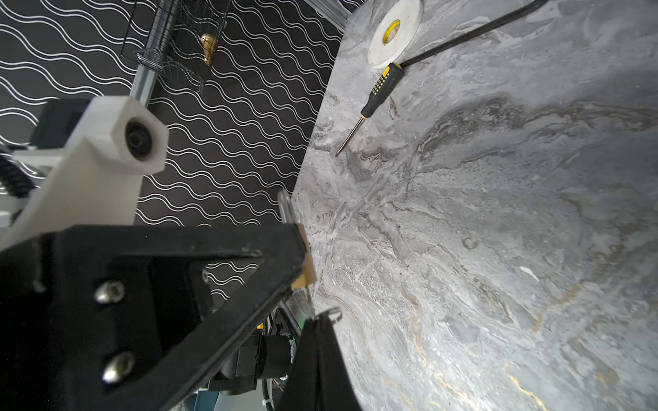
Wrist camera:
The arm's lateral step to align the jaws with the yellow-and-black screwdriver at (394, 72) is 12.9 centimeters right.
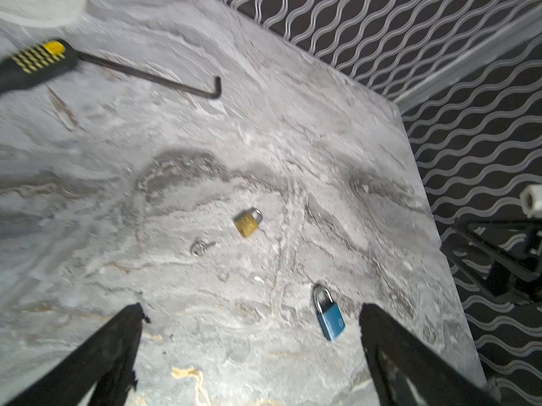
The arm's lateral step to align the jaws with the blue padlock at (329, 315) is 11.1 centimeters right.
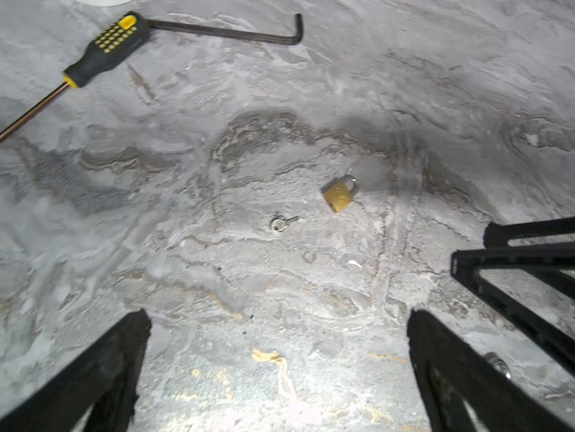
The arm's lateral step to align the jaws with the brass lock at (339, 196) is 6.7 centimeters right.
